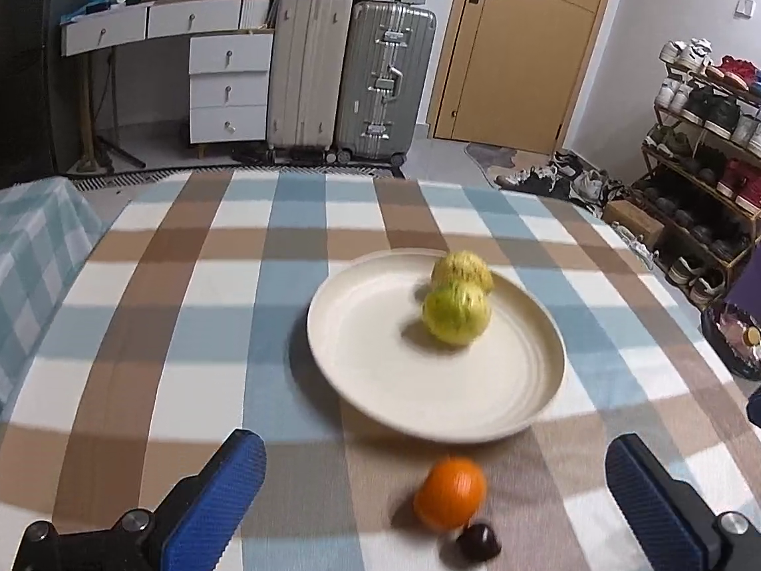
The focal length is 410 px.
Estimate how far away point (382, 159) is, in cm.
175.4
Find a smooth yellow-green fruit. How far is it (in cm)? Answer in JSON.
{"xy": [454, 308], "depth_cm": 29.8}
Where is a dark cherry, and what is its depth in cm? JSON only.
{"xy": [477, 542], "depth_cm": 19.4}
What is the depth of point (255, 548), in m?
0.180
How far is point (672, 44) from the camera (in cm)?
130.1
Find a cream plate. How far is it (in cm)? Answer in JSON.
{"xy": [370, 341], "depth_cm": 31.2}
